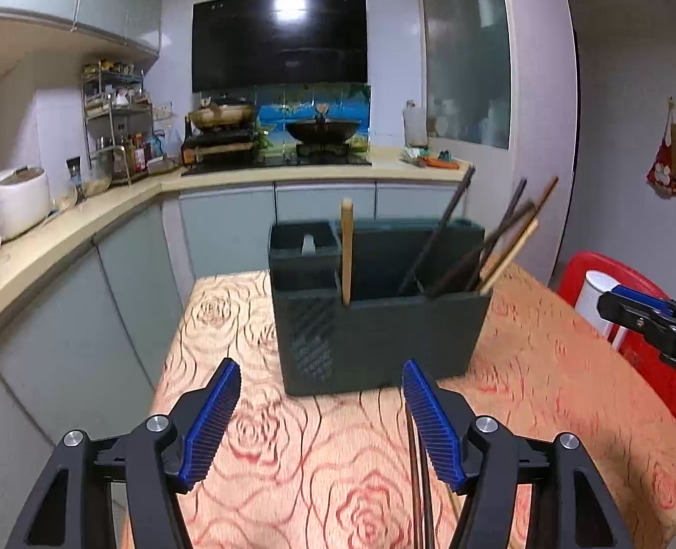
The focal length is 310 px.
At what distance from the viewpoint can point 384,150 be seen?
1.561 m

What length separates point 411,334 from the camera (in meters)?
0.280

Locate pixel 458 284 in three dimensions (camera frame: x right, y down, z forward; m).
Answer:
(0.129, 0.010, 0.312)

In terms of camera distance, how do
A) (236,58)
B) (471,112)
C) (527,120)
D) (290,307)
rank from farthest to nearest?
1. (236,58)
2. (471,112)
3. (527,120)
4. (290,307)

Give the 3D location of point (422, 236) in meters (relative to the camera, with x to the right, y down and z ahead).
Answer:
(0.080, -0.037, 0.283)

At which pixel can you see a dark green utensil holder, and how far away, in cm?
(379,314), 26.3 cm

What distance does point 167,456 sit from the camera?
60 mm

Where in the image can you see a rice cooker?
(12, 201)

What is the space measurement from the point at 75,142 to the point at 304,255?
4.289 ft

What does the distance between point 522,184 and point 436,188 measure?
887 mm

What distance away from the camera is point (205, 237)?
1103 mm

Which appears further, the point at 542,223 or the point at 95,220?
the point at 542,223

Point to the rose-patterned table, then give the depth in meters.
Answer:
[300, 481], 0.216 meters

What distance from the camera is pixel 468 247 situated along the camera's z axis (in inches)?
11.70

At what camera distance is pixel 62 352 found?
44.1 centimetres

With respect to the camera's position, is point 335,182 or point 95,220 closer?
point 95,220

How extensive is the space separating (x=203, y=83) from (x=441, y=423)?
1617 millimetres

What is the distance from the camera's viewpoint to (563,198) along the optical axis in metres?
0.896

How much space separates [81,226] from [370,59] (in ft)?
4.959

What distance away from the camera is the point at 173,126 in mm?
1336
